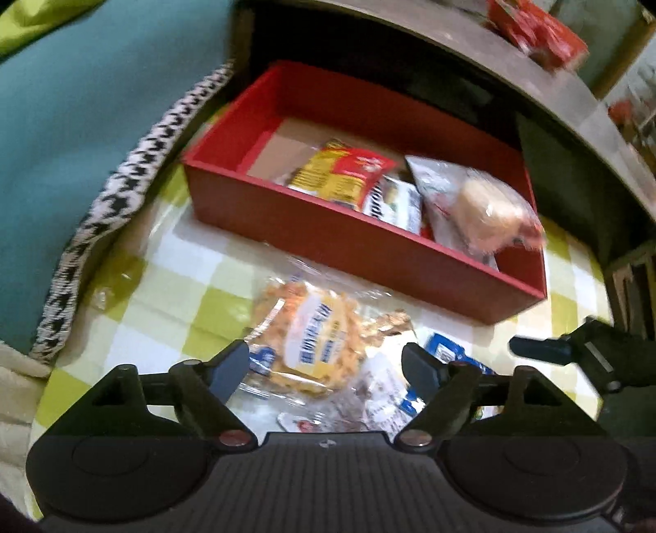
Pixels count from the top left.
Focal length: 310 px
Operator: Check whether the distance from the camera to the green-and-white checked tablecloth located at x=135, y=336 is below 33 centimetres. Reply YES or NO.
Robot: YES
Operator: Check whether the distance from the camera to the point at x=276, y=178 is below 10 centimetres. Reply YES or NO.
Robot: NO
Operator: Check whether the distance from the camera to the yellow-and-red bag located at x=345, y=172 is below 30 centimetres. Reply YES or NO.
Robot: YES
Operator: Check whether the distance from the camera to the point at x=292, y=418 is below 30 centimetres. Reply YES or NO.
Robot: YES
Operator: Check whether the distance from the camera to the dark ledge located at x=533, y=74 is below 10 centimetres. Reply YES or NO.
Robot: NO
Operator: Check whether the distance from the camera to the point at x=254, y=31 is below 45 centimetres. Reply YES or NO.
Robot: YES
